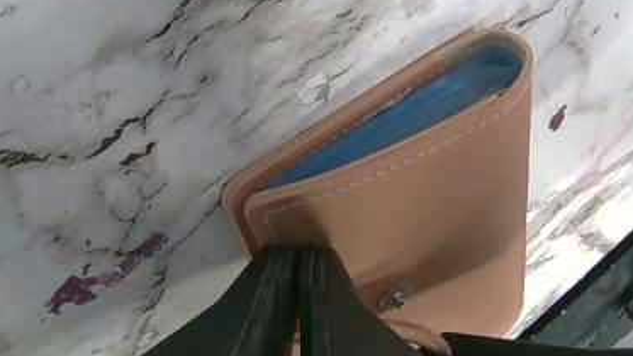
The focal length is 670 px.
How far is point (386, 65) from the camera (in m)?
0.146
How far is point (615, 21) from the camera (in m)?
0.197
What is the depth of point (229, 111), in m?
0.126
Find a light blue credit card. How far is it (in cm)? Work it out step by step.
Pixel: (411, 114)
Edge pixels: (274, 178), (518, 56)
Apparent size = √((518 − 274)² + (178 − 56)²) = 273 px
True size ≈ 6.1 cm
Distance from the camera = focal length × true size ÷ apparent size = 670 × 6.1 ÷ 273 = 15.0 cm
